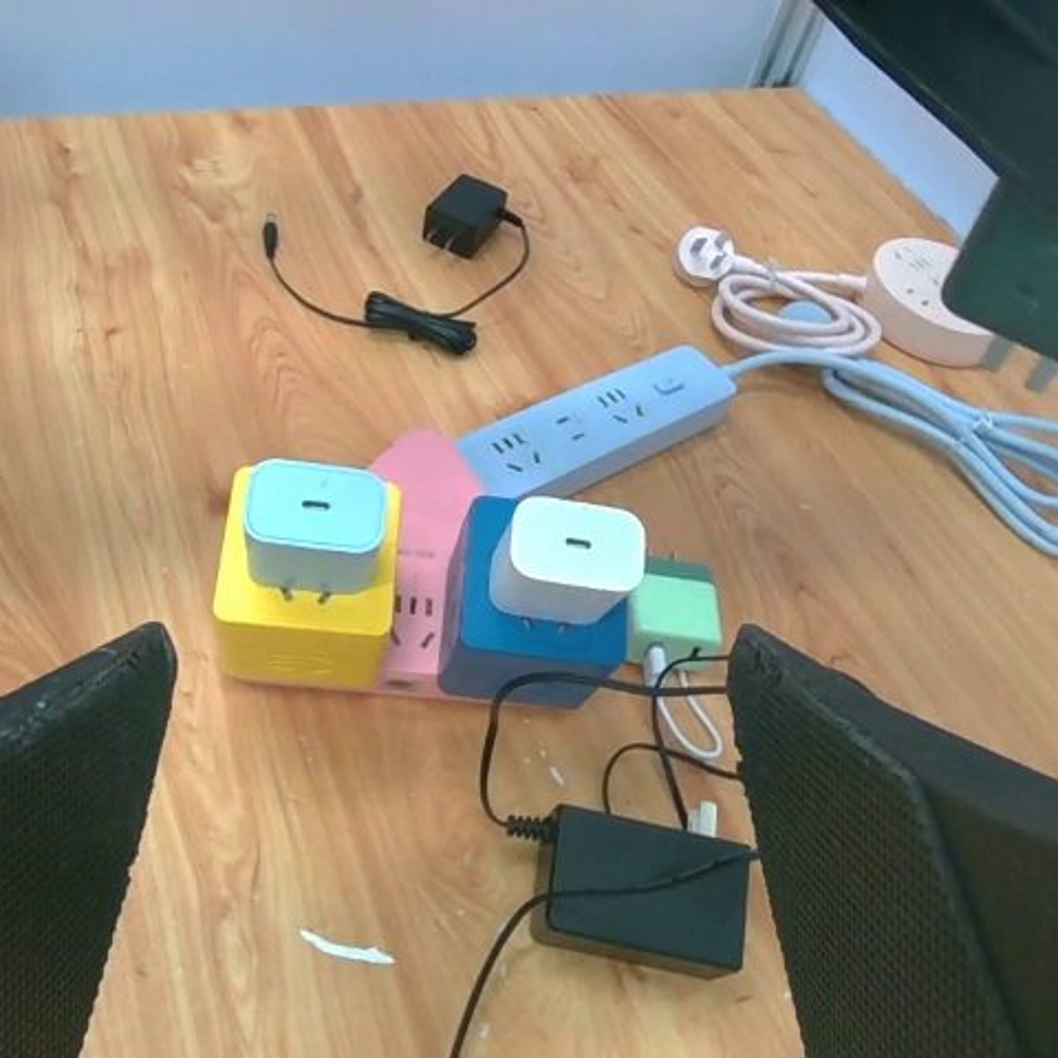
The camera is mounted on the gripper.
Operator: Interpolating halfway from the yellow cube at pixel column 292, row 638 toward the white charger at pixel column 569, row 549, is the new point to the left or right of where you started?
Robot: right
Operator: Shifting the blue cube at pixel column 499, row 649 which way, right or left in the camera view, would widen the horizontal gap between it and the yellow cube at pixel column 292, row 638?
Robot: right
